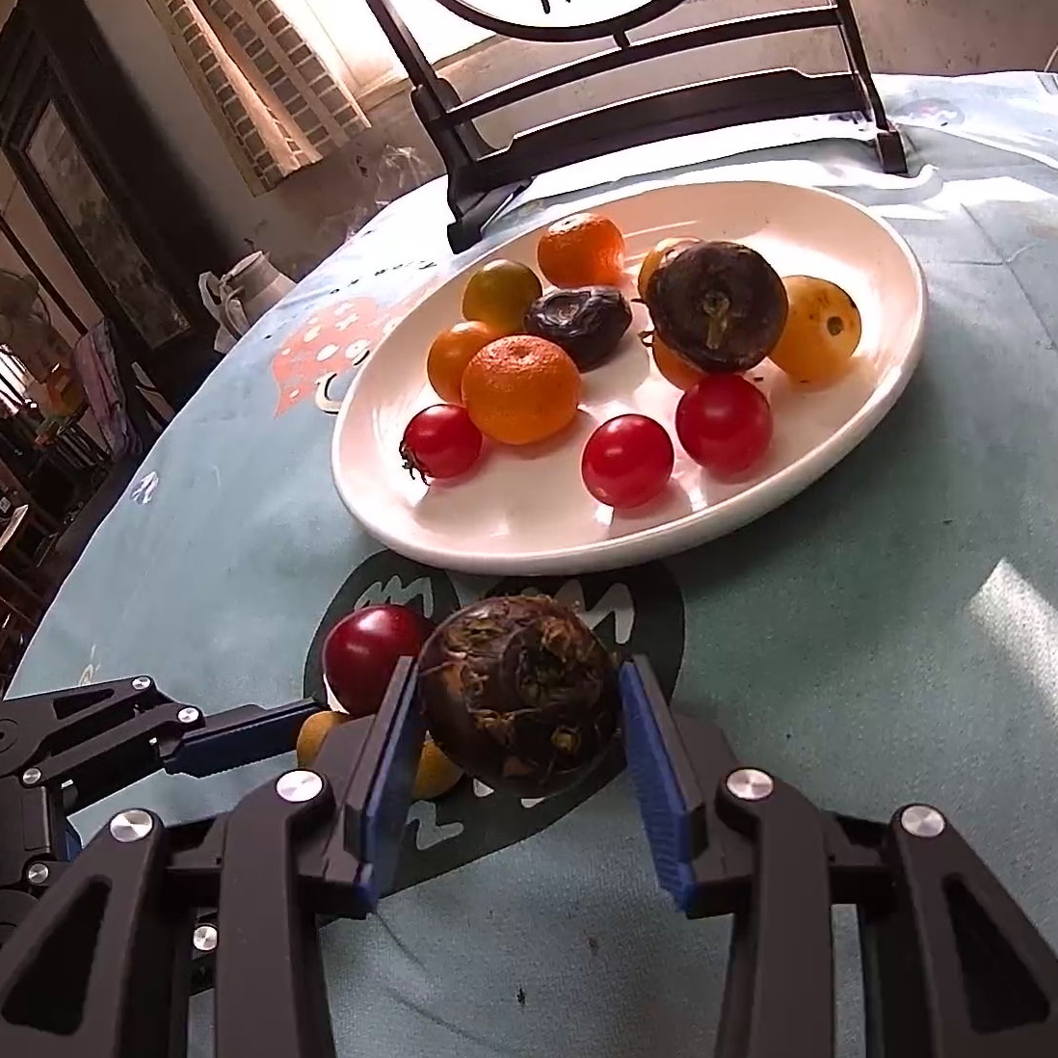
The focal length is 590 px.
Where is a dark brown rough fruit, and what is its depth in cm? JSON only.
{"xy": [521, 691], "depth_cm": 11.0}
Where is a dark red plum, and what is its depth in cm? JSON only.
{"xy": [371, 651], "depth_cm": 16.7}
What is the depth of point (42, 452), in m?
2.827
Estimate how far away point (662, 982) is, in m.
0.103
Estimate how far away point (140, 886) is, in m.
0.052
